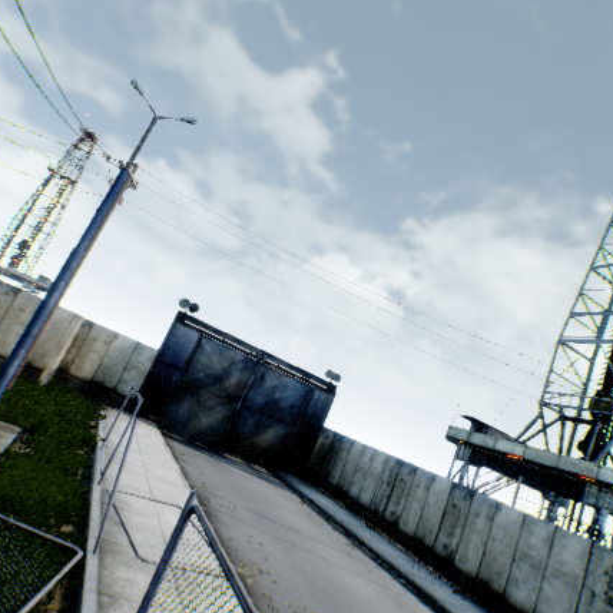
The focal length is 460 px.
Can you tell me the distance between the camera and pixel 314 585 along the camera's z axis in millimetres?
11158

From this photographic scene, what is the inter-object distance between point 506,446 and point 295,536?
1834 cm

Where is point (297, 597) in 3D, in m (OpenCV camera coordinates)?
(-0.20, 6.32, 9.90)

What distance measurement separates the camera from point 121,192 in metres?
17.9

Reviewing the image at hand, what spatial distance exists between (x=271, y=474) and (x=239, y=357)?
697 centimetres

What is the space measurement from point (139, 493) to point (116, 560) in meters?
4.27

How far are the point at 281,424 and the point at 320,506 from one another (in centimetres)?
725

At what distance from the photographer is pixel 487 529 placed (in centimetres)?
1690

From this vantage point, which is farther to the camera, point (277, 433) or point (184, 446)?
point (277, 433)

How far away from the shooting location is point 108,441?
15.9 meters

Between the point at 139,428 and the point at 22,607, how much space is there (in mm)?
16328

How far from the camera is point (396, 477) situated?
22.5 metres

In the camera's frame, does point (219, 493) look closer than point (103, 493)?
No

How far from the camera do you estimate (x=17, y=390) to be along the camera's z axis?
1669cm

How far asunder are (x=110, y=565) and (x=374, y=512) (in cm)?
1767

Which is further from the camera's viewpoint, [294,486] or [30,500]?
[294,486]

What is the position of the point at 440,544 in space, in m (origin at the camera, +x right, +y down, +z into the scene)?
(5.40, 9.64, 18.38)

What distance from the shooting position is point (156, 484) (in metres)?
13.2

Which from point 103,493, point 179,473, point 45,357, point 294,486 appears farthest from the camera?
point 294,486

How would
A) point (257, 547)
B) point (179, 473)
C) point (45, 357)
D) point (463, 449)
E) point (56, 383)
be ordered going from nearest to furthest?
point (257, 547) → point (179, 473) → point (45, 357) → point (56, 383) → point (463, 449)

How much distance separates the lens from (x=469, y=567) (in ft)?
55.2

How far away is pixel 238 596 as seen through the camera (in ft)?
9.28

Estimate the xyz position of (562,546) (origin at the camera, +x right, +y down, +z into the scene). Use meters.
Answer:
(8.08, 7.60, 14.38)
